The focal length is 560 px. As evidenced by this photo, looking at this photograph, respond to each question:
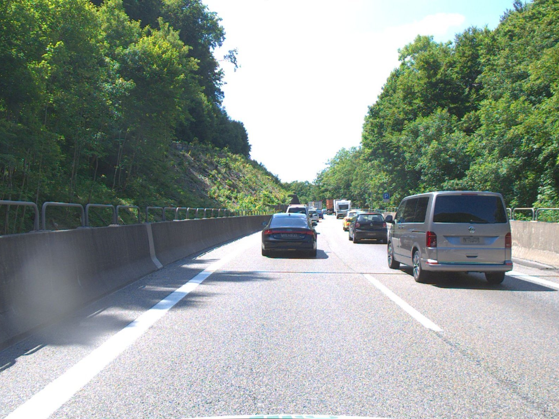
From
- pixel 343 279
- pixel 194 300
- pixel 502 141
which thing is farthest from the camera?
pixel 502 141

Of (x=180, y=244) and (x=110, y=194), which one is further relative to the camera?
(x=110, y=194)

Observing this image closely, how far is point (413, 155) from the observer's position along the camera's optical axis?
2077 inches

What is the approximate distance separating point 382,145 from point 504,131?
35.1 metres

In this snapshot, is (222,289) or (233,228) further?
(233,228)

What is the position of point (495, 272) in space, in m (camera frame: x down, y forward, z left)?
(1.20, 11.37, -4.30)

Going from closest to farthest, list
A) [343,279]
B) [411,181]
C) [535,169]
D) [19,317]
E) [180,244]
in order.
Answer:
1. [19,317]
2. [343,279]
3. [180,244]
4. [535,169]
5. [411,181]

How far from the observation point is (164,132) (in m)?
58.1

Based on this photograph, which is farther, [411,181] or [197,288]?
[411,181]

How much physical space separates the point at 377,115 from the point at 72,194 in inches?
1514

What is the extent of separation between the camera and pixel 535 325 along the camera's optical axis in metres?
7.74

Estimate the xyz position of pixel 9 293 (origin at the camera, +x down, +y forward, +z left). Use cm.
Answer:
(93, 648, 314)

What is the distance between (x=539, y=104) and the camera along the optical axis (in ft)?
103

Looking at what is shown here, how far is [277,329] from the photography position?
289 inches

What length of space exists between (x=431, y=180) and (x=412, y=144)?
366cm

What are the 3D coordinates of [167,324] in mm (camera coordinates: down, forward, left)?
(1477, 7569, 1503)

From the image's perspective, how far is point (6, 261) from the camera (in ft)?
21.4

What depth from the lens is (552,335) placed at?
7.11 meters

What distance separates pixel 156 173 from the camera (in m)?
59.9

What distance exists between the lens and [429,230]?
11912mm

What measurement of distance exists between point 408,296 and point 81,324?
5.69 meters

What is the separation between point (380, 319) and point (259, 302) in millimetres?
2245

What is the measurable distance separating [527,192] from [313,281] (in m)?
27.2
